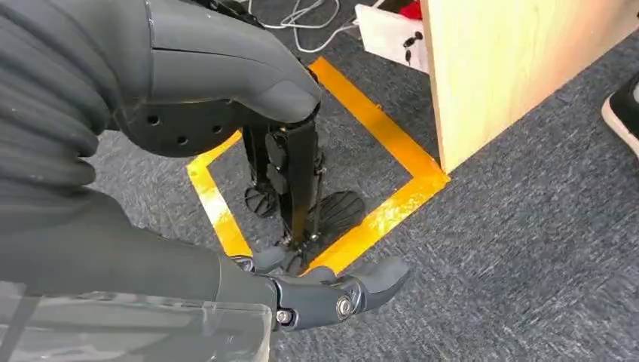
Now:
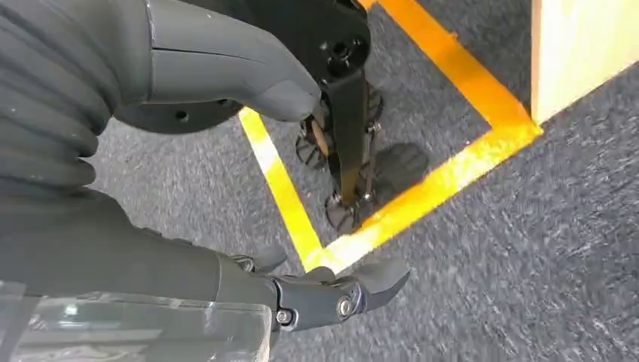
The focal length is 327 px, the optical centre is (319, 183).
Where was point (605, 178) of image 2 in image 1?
[496, 213]
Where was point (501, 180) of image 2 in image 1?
[423, 219]
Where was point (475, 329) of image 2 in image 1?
[414, 349]
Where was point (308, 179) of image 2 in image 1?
[257, 226]
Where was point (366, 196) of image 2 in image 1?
[313, 237]
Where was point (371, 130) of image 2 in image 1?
[319, 172]
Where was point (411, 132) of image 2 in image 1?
[349, 182]
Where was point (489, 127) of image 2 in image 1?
[411, 176]
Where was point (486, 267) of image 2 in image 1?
[418, 292]
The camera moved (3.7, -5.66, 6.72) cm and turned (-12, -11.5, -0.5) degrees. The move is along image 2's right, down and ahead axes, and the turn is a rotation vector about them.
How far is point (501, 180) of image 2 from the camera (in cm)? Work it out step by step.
Match in image 1: (423, 219)
Lens distortion: small
Without the rotation = (423, 219) rotated by (12, 11.5, 0.5) degrees = (501, 151)
Parallax in y = 151 - 180 = -29 px
Pixels from centre = 151 - 183 = -32 px
Depth = (focal length × move down - pixels from centre × move ahead) / parallax = (327 × (-5.66) - (-32) × 6.72) / (-29) = (-1850.82 - (-215.04)) / (-29) = -1635.78 / (-29) = 56.4 cm
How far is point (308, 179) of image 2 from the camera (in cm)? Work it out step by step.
Match in image 1: (257, 226)
Lens distortion: small
Without the rotation = (257, 226) rotated by (12, 11.5, 0.5) degrees = (324, 157)
Parallax in y = 157 - 179 = -22 px
Pixels from centre = 157 - 183 = -26 px
Depth = (focal length × move down - pixels from centre × move ahead) / parallax = (327 × (-5.66) - (-26) × 6.72) / (-22) = (-1850.82 - (-174.72)) / (-22) = -1676.1 / (-22) = 76.2 cm
